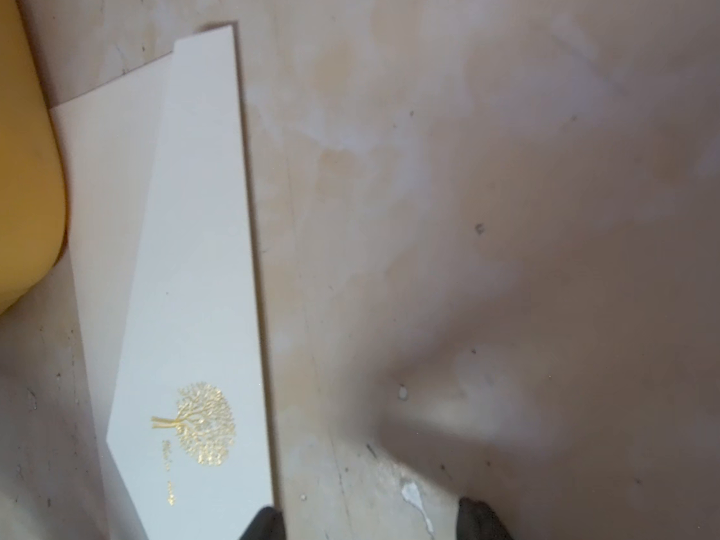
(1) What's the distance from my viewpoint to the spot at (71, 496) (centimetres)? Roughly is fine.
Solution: Around 22 cm
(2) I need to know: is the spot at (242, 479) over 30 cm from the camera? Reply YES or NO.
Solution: NO
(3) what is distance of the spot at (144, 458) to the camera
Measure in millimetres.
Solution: Around 173 mm
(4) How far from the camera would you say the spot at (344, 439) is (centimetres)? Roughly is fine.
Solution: Around 12 cm
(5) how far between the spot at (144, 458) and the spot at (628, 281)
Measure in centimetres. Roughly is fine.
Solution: Around 18 cm
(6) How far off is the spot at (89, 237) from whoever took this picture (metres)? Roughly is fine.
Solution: Around 0.18 m
